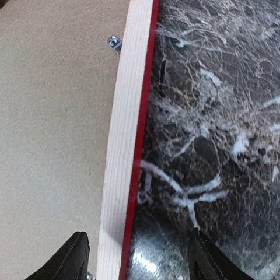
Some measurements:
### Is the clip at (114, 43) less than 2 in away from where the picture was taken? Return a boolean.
False

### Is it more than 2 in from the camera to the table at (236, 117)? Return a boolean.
True

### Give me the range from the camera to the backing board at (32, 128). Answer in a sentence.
The backing board at (32, 128) is at a depth of 5.4 in.

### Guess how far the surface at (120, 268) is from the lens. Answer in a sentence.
Measured from the camera, the surface at (120, 268) is 4.4 in away.

